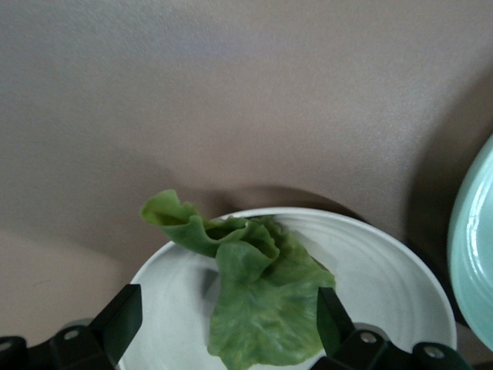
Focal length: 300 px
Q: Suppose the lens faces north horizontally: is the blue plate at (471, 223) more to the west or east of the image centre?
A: east
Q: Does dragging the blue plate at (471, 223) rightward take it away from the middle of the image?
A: yes
